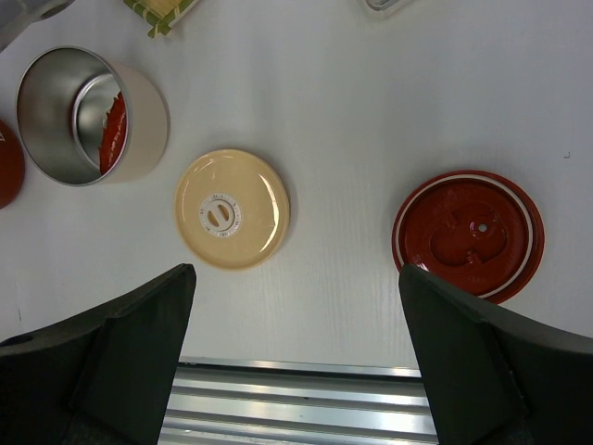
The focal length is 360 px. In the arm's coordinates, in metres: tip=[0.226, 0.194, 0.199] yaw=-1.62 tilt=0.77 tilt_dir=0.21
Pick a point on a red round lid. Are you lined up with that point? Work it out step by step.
Red round lid: at (468, 226)
Spot straight below the gripper: (349, 221)
Gap right in the picture ~ 0.099 m
Gap up in the picture ~ -0.001 m
Picture right, in the arm's axes = (cos(yaw), sin(yaw)) = (cos(-1.62), sin(-1.62)) = (-0.049, -0.999)
Picture up, in the arm's axes = (-sin(yaw), cos(yaw)) = (0.999, -0.049)
Move = gap right * picture right + gap up * picture up = 0.099 * (-0.049, -0.999) + (-0.001) * (0.999, -0.049) = (-0.006, -0.099) m
New position = tip + move = (0.226, 0.194) + (-0.006, -0.099) = (0.220, 0.095) m
Distance to move = sqrt((-0.006)**2 + (-0.099)**2) = 0.099 m
Lined up (within 0.02 m)? 0.099 >= 0.02, so no
